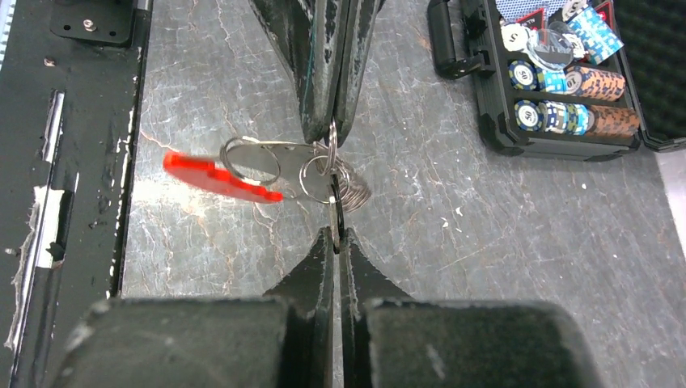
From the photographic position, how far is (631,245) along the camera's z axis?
466mm

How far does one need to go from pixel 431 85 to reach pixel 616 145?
24.2cm

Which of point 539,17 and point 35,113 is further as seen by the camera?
point 539,17

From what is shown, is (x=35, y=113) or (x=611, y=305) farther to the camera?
(x=611, y=305)

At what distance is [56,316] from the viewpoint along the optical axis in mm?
291

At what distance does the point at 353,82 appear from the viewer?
0.104m

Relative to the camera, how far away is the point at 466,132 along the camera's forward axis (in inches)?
17.55

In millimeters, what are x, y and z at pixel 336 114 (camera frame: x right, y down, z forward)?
(-2, -25, 106)

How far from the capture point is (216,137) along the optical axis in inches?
14.35

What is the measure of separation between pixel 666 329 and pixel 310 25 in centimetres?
58.6

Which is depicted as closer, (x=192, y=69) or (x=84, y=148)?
(x=84, y=148)

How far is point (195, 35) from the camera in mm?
389

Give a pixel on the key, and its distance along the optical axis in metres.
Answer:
(336, 206), 0.136 metres

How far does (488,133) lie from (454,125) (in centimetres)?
4.3

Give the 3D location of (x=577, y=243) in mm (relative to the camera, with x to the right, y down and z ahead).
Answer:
(303, 62, 445)

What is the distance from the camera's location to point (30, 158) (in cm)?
31.4

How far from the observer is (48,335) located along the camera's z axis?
28.7cm

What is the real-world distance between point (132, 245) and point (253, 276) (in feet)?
0.375
